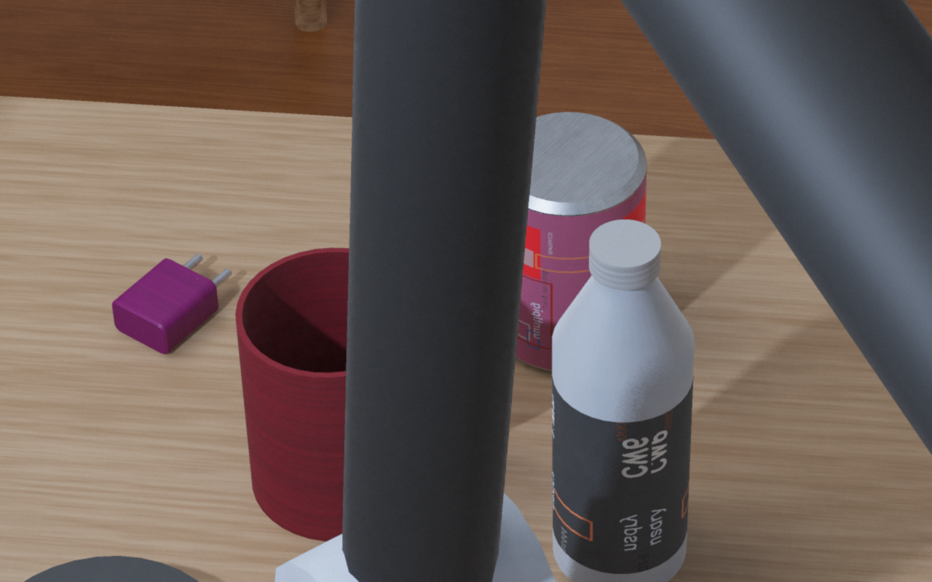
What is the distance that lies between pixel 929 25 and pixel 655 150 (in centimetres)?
112.2

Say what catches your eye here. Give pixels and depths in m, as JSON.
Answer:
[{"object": "bottle", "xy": [622, 417], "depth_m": 1.318}]

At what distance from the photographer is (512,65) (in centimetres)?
98.2

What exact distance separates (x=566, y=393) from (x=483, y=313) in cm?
26.4

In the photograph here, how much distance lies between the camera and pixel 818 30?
0.78 meters

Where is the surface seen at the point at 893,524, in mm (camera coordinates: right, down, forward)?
(197, 108, 1424)

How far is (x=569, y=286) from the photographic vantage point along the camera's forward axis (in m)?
1.46

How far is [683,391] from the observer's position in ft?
4.35

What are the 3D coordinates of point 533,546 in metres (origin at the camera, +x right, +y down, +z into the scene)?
(0.027, 0.101, 1.219)

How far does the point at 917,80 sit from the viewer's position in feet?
2.54

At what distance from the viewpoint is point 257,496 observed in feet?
4.72

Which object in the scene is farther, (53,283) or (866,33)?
(53,283)

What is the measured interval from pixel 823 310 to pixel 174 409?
325mm

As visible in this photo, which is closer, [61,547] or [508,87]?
[508,87]

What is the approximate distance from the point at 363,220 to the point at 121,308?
489 mm

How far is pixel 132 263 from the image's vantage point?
5.142ft

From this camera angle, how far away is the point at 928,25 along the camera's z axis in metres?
2.69
